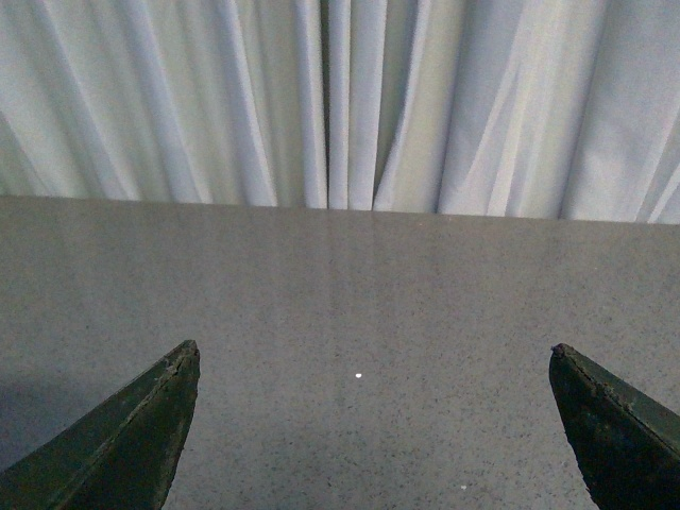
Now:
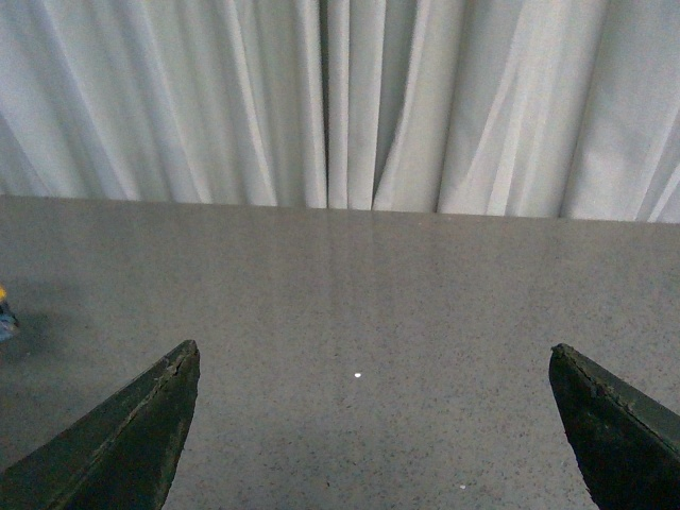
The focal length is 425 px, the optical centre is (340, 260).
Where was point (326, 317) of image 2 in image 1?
[327, 317]
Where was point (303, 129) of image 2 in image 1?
[303, 129]
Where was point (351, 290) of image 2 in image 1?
[351, 291]
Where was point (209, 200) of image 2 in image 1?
[210, 200]
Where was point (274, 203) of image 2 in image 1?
[274, 203]
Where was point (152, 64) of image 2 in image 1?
[153, 64]
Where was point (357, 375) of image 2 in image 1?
[358, 376]
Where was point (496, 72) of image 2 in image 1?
[497, 73]
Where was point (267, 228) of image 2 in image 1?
[267, 229]
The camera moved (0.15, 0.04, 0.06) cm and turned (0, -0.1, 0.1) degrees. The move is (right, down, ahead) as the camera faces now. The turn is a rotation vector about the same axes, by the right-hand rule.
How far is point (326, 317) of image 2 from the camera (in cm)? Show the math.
Same point in image 1: (327, 317)
Lens distortion: small
With the camera's turn undone = (327, 317) rotated by (0, 0.1, -0.1) degrees = (328, 317)
Disparity in x = 328 − 326 = 2 px, too small to triangulate
Estimated depth ≈ 47.4 cm
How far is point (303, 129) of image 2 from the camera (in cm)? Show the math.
Same point in image 1: (303, 129)
Lens distortion: small
With the camera's turn undone = (303, 129) rotated by (0, 0.1, -0.1) degrees = (304, 129)
Disparity in x = 304 − 303 = 1 px, too small to triangulate
Estimated depth ≈ 63.6 cm
